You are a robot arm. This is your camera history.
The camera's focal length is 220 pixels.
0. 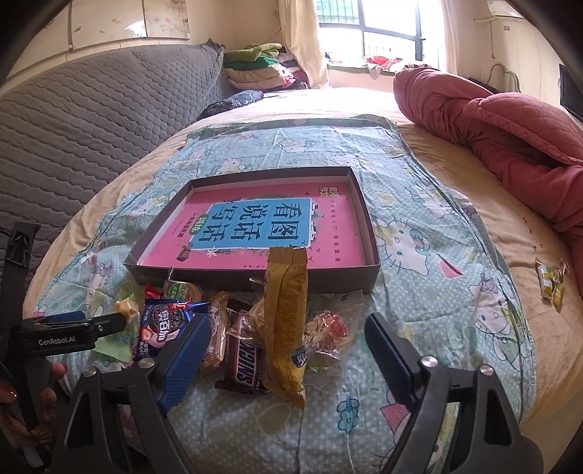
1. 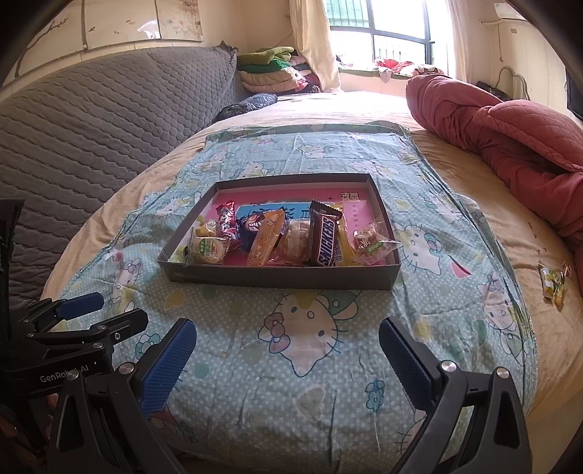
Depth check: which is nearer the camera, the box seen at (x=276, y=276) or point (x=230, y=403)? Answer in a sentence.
Checking the box seen at (x=276, y=276) against point (x=230, y=403), the one with less depth is point (x=230, y=403).

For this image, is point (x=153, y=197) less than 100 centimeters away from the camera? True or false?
true

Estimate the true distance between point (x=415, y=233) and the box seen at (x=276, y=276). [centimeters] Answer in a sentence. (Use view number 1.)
The distance from point (x=415, y=233) to the box seen at (x=276, y=276) is 21.7 centimeters.

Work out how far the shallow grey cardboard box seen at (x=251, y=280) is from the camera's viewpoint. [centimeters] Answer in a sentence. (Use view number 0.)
From the lens, the shallow grey cardboard box seen at (x=251, y=280) is about 20.3 centimeters away.

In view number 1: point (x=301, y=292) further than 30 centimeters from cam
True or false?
false

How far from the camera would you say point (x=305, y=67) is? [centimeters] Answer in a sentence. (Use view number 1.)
The distance between the camera and point (x=305, y=67) comes out to 173.7 centimeters.

